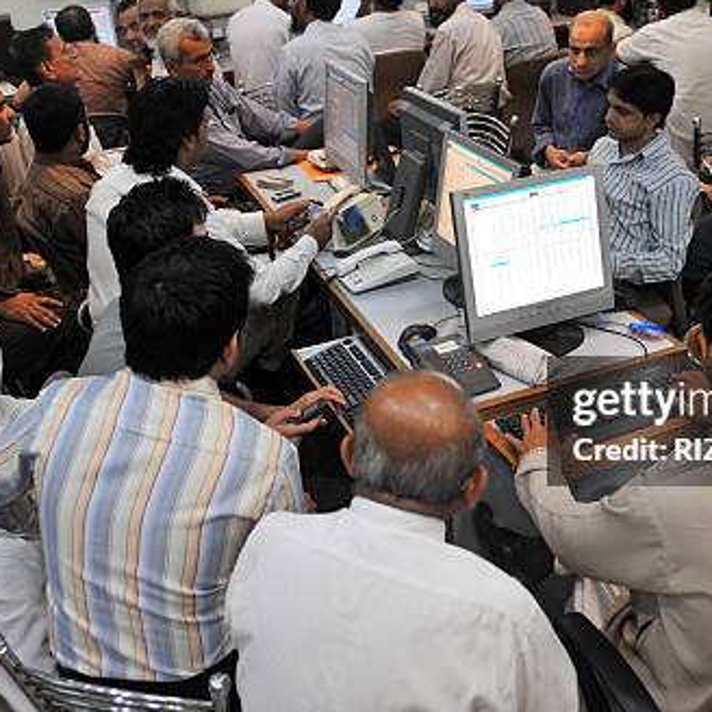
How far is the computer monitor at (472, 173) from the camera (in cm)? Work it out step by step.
Edges: (507, 156), (439, 256)
Actual size ≈ 33.2 cm
Apparent size = √((507 - 439)² + (256 - 156)²) = 121 px
Focal length ≈ 940 px
Depth = focal length · actual size / apparent size = 940 · 33.2 / 121 = 257.9 cm
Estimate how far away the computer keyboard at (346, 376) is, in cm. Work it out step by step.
Edges: (302, 348), (362, 401)
Actual size ≈ 20.1 cm
Apparent size = √((362 - 302)² + (401 - 348)²) = 80 px
Depth = focal length · actual size / apparent size = 940 · 20.1 / 80 = 236.2 cm
